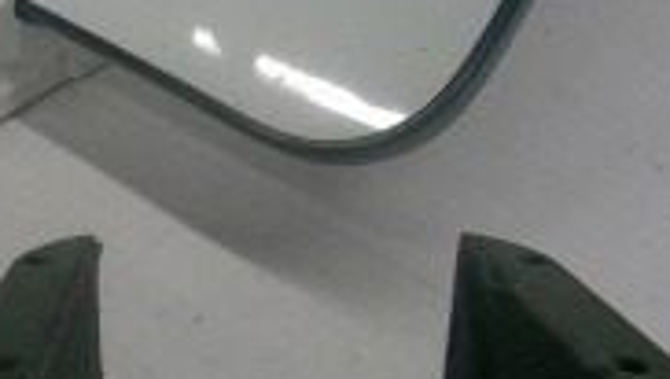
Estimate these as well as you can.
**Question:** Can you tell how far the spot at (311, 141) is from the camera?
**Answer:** 16.3 cm.

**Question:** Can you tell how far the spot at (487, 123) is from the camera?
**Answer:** 22.7 cm.

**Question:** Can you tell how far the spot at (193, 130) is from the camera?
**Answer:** 21.3 cm.

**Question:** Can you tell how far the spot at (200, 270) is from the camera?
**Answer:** 18.0 cm.

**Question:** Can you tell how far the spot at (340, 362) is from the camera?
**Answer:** 16.7 cm.

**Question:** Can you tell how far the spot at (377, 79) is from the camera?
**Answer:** 16.3 cm.

